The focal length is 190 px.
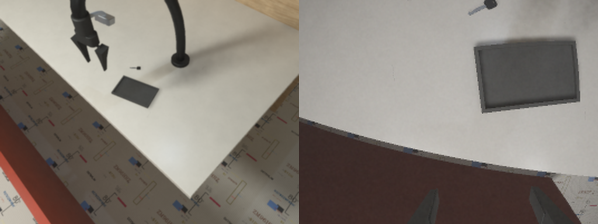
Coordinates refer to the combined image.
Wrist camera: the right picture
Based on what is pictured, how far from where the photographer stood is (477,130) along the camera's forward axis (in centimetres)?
33.5

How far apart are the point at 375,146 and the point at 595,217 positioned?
1644 millimetres

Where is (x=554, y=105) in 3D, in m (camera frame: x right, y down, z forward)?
(0.186, -0.013, 0.307)

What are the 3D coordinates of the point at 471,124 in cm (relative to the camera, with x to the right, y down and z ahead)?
(4.0, 2.1, 33.4)

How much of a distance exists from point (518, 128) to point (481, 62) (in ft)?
0.432

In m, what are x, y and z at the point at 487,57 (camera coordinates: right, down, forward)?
(0.064, -0.091, 0.305)

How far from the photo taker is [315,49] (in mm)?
348

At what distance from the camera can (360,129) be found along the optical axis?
14.41 inches

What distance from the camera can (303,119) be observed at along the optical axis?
1.145 m

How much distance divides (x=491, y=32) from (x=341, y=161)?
88.3 centimetres

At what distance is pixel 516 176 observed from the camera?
97.0 centimetres

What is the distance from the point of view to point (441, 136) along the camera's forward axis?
1.134 ft

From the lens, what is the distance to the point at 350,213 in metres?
0.534

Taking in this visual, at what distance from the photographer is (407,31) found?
0.317 meters

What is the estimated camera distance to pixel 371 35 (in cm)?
32.6
